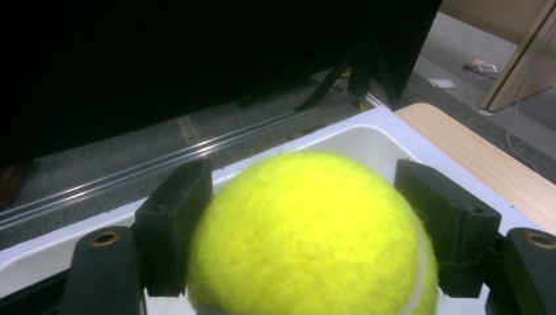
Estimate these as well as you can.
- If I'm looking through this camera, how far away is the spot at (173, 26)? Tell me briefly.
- Close to 94.3 centimetres.
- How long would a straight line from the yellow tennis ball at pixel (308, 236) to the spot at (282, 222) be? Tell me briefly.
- About 0.7 centimetres apart.
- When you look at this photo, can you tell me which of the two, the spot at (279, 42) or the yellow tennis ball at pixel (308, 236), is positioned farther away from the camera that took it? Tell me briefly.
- the spot at (279, 42)
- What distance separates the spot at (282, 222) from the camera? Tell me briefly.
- 6.7 centimetres.
